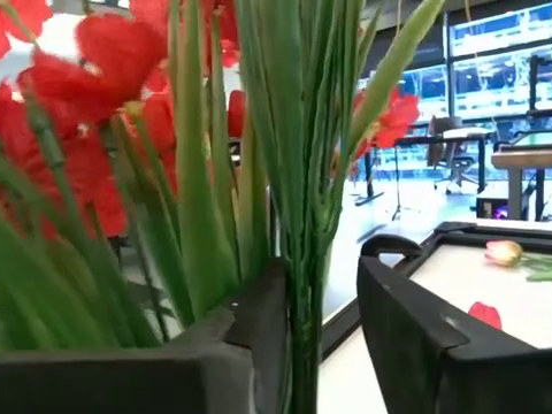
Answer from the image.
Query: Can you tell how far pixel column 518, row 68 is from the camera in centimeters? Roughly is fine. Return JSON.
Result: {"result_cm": 345}
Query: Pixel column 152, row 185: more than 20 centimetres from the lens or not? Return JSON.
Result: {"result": false}
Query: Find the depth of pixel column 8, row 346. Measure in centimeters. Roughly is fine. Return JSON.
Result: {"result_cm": 11}
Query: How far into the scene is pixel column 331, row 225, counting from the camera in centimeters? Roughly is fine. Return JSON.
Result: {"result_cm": 11}
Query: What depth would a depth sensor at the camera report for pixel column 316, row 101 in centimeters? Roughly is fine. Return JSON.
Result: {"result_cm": 10}
